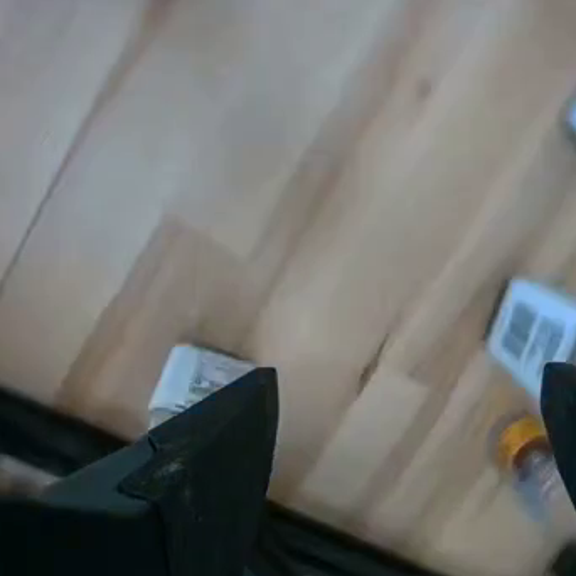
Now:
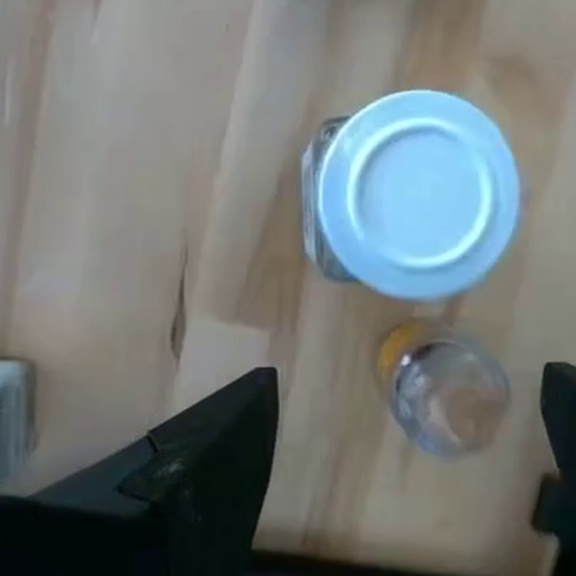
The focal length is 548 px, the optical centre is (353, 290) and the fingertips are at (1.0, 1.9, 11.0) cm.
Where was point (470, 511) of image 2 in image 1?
[514, 550]
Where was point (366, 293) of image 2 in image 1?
[510, 384]
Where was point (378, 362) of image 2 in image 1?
[501, 436]
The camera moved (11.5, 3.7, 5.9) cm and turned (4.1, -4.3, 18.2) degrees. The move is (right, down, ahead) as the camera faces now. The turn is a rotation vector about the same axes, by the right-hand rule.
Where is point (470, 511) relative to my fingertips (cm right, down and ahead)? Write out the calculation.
In image 1: (514, 550)
Lens distortion: small
Corrected for the turn = (514, 550) rotated by (-4.1, 4.3, -18.2) degrees = (651, 533)
Disparity in x = 651 − 470 = 181 px
Pixels from centre = 651 − 353 = 298 px
Depth = (focal length × move right − pixels from centre × move ahead) ÷ disparity = (548 × 11.5 − 298 × 5.9) ÷ 181 = (6302 − 1758.2) ÷ 181 = 4543.8 ÷ 181 = 25.1 cm
Right of the camera = (x − centre x) × depth ÷ focal length = (470 − 353) × 25.1 ÷ 548 = 5.4 cm
Down from the camera = (y − centre y) × depth ÷ focal length = (511 − 290) × 25.1 ÷ 548 = 10.1 cm
From the fingertips = (right, down, depth) − fingertips = (5.4, 10.1, 25.1) − (1.0, 1.9, 11.0) = (4.4, 8.2, 14.1) cm
Is that point where the fingertips would close? no
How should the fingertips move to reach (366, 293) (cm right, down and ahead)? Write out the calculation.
In image 1: (510, 384)
Lens distortion: small
Corrected for the turn = (510, 384) rotated by (-4.1, 4.3, -18.2) degrees = (586, 364)
Disparity in x = 586 − 366 = 220 px
Pixels from centre = 586 − 353 = 233 px
Depth = (focal length × move right − pixels from centre × move ahead) ÷ disparity = (548 × 11.5 − 233 × 5.9) ÷ 220 = (6302 − 1374.7) ÷ 220 = 4927.3 ÷ 220 = 22.4 cm
Right of the camera = (x − centre x) × depth ÷ focal length = (366 − 353) × 22.4 ÷ 548 = 0.5 cm
Down from the camera = (y − centre y) × depth ÷ focal length = (293 − 290) × 22.4 ÷ 548 = 0.1 cm
From the fingertips = (right, down, depth) − fingertips = (0.5, 0.1, 22.4) − (1.0, 1.9, 11.0) = (-0.5, -1.8, 11.4) cm
Is that point where the fingertips would close? no
